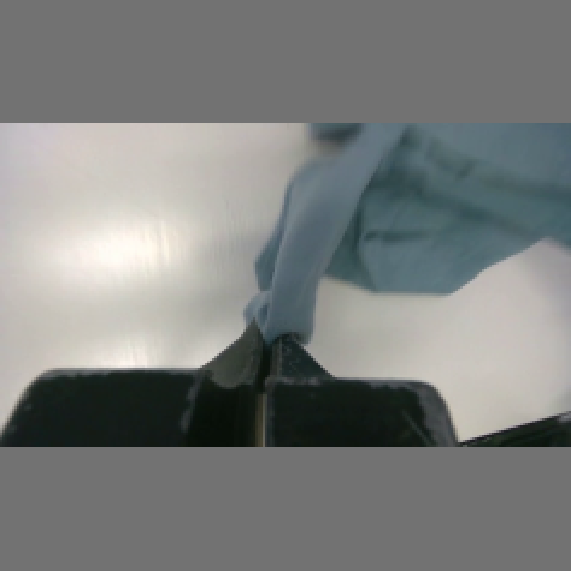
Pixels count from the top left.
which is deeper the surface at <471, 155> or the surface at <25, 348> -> The surface at <471, 155>
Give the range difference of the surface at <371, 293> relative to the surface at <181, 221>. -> 6.0 cm
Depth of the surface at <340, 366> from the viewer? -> 32.2 cm
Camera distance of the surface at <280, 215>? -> 28.7 cm
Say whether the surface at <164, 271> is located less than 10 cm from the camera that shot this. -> Nope
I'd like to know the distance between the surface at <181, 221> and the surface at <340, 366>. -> 22.2 cm
